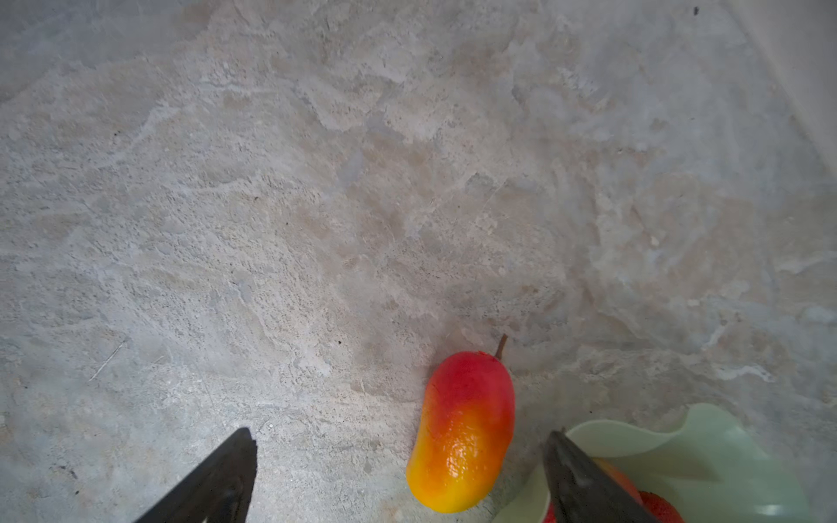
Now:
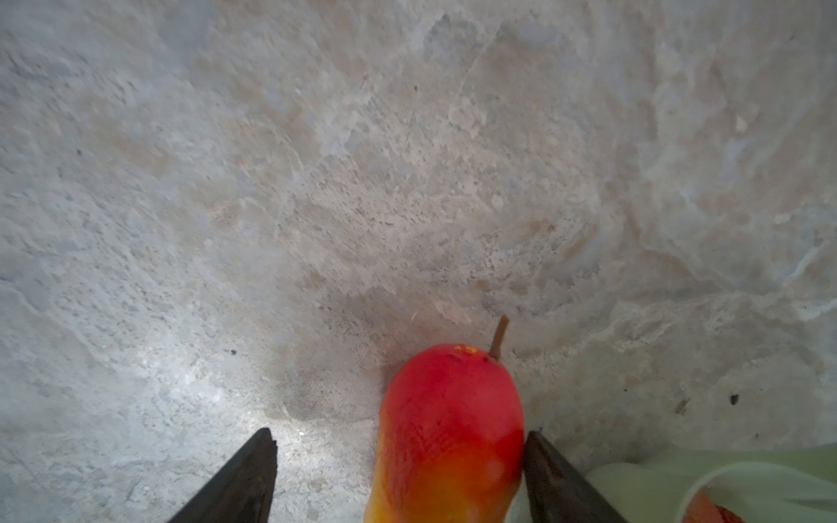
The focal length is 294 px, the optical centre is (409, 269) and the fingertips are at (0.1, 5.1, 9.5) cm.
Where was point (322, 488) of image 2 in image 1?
[376, 448]
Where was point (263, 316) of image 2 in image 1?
[360, 322]
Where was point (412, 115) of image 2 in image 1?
[455, 220]
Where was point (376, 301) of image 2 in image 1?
[426, 322]
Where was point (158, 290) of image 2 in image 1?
[307, 299]
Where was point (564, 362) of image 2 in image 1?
[545, 383]
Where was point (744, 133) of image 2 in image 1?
[658, 246]
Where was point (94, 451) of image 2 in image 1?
[248, 393]
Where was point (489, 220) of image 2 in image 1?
[496, 281]
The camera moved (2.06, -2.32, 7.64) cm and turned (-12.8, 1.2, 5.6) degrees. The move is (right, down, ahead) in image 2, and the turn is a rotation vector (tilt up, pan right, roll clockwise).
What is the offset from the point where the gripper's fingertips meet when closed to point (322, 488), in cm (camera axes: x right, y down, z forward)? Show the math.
In image 1: (376, 448)
Lens distortion: small
Without the rotation = (376, 448) rotated by (12.8, -1.2, -5.6) degrees = (386, 370)
Parallax in y = 370 - 488 = -118 px
Pixels from centre = 370 - 269 = 101 px
Depth = (focal length * move down - pixels from centre * move ahead) / parallax = (294 * (-2.32) - 101 * 7.64) / (-118) = (-682.08 - 771.64) / (-118) = -1453.72 / (-118) = 12.3 cm
Right of the camera ~ -3.7 cm
Down from the camera ~ 8.5 cm
Offset = (right, down, depth) - fingertips = (-3.7, 8.5, 12.3) - (0.1, 5.1, 9.5) = (-3.8, 3.4, 2.8) cm
Between the fingers? no
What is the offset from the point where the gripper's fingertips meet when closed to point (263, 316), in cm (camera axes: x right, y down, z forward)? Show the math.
In image 1: (360, 322)
Lens distortion: small
Without the rotation = (360, 322) rotated by (12.8, -1.2, -5.6) degrees = (357, 261)
Parallax in x = 357 - 263 = 94 px
Pixels from centre = 357 - 409 = -52 px
Depth = (focal length * move right - pixels from centre * move ahead) / parallax = (294 * 2.06 - (-52) * 7.64) / 94 = (605.64 - (-397.28)) / 94 = 1002.92 / 94 = 10.7 cm
Right of the camera = (x - centre x) * depth / focal length = (263 - 409) * 10.7 / 294 = -5.3 cm
Down from the camera = (y - centre y) * depth / focal length = (316 - 269) * 10.7 / 294 = 1.7 cm
Offset = (right, down, depth) - fingertips = (-5.3, 1.7, 10.7) - (0.1, 5.1, 9.5) = (-5.4, -3.4, 1.2) cm
Between the fingers? no
